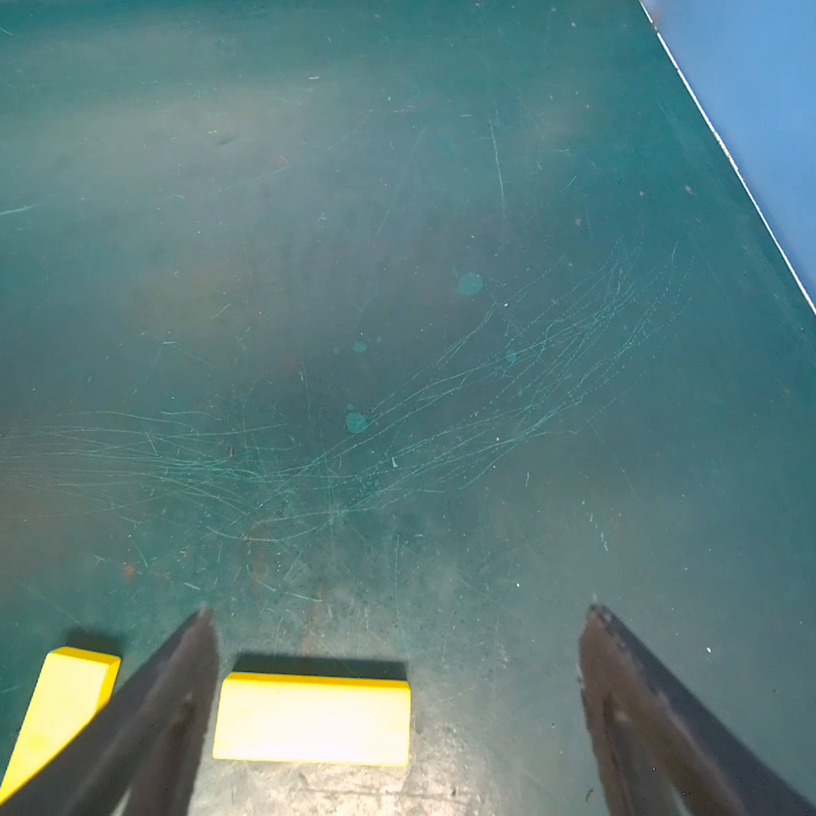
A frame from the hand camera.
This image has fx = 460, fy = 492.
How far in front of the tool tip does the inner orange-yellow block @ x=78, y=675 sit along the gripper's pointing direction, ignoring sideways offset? 8 cm
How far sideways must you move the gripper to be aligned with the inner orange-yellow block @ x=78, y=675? Left 15 cm
